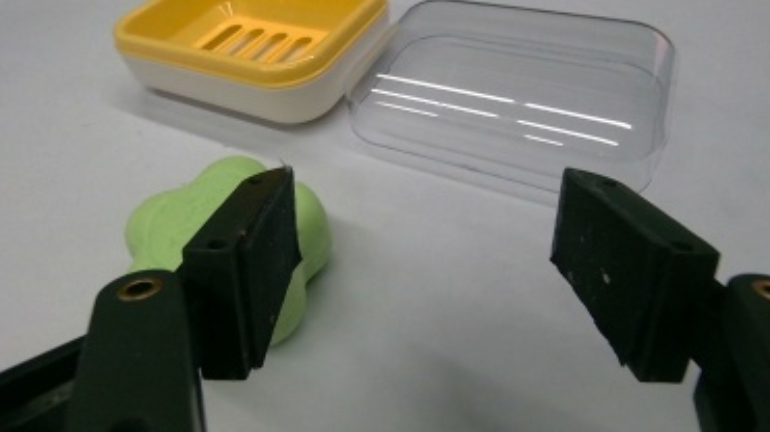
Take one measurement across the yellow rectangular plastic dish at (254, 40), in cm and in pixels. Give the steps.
Physical size ≈ 13.7 cm
Edge pixels: (115, 28), (377, 54)
Size in the image = √((377 − 115)² + (54 − 28)²) = 263 px
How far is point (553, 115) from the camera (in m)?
0.201
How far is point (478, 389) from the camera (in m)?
0.128
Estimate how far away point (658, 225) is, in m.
0.073
